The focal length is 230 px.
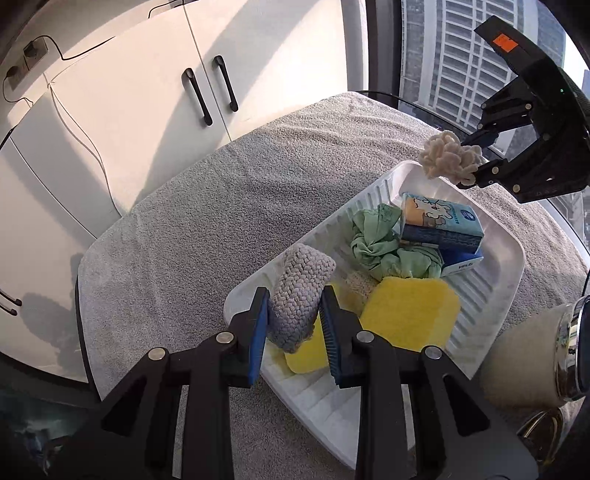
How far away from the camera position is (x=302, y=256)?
0.383ft

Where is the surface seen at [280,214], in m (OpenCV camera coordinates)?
(-0.015, -0.025, 0.263)

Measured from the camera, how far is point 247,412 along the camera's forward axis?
0.153m

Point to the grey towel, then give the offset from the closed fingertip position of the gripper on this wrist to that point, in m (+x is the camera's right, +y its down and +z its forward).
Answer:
(221, 206), offset (-0.095, -0.073, 0.160)

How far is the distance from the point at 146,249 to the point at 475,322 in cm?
40.6

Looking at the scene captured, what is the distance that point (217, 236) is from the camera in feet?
0.864

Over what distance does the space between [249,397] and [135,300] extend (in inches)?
7.29

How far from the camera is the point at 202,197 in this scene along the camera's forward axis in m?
0.306

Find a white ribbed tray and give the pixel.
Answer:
[490,295]

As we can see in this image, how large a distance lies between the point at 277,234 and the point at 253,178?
0.325 ft

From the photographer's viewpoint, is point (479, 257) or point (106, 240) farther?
point (106, 240)

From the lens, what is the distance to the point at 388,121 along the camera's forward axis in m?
0.348

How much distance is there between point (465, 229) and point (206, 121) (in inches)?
17.72

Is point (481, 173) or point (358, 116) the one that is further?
point (358, 116)

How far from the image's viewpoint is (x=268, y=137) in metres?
0.367

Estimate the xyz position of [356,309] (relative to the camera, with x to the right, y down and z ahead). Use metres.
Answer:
(0.053, 0.061, 0.177)

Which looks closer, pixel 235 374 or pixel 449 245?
pixel 235 374

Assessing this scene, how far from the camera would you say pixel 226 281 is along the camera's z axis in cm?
22.8

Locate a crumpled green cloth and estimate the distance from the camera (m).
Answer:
(383, 251), 0.172 m

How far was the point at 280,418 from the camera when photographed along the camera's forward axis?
0.482 feet
